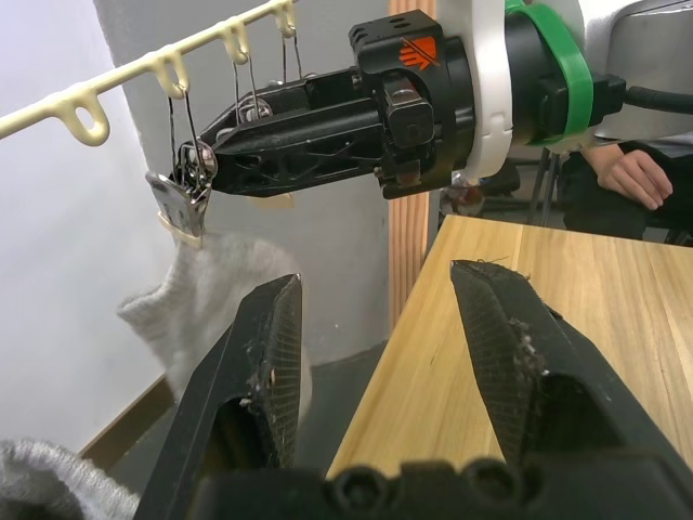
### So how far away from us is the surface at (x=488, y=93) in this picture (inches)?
5.3

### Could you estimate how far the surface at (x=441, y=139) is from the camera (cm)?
14.4

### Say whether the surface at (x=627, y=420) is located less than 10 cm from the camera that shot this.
yes

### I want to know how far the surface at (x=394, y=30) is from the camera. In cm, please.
14.0

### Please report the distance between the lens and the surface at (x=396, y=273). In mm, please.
505

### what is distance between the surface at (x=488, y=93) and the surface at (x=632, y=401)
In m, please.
0.103

